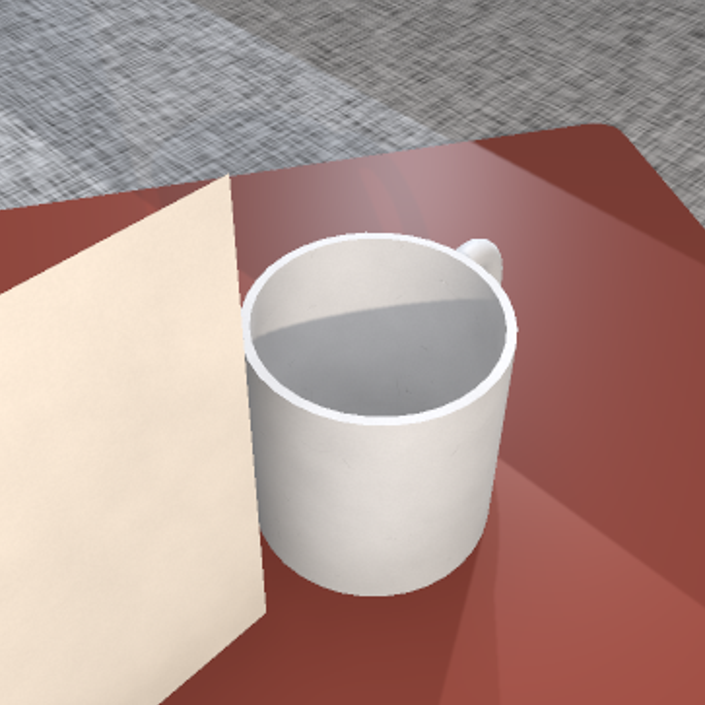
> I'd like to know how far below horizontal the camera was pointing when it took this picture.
About 46°.
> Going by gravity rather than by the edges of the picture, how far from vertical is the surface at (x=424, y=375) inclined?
About 0°.
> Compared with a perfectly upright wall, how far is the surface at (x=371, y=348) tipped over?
About 0°.
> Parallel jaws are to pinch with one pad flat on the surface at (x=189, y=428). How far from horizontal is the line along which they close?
About 0°.
